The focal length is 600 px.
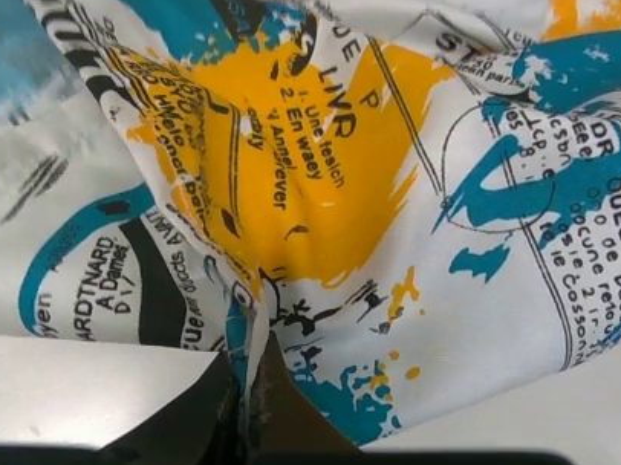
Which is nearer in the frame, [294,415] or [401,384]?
[294,415]

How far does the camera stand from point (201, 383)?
0.333 feet

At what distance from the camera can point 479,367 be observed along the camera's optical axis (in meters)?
0.17

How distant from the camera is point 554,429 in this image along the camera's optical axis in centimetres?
54.8

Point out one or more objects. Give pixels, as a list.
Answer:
- cloth [308, 173]

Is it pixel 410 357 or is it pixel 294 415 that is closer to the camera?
pixel 294 415

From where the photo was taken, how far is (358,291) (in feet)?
0.54

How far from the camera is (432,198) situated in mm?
169

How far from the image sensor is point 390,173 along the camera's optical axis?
17.2 centimetres

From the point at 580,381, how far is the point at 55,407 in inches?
18.58

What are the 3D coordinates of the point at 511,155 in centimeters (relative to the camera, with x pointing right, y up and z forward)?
(5.6, 2.2, 17.2)

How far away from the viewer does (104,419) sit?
46.1cm

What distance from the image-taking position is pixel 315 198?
6.50 inches

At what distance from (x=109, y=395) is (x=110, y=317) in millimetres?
352

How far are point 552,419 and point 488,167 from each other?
45.9 centimetres

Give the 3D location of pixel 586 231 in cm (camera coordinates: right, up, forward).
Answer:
(7.7, 0.0, 17.1)

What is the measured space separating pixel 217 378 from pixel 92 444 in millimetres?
409
